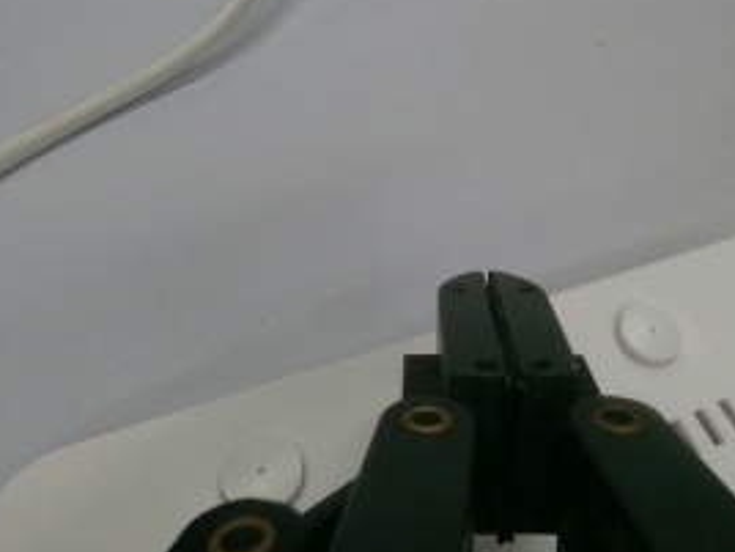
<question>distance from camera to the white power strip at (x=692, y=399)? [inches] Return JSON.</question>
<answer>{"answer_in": 4.5}</answer>
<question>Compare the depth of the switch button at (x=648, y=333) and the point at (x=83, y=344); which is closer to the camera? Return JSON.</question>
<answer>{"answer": "switch button at (x=648, y=333)"}</answer>
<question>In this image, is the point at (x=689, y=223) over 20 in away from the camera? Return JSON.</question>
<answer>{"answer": false}</answer>
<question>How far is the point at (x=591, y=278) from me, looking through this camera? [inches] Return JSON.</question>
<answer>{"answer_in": 6.7}</answer>
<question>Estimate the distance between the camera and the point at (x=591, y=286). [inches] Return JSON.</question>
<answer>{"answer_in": 5.1}</answer>
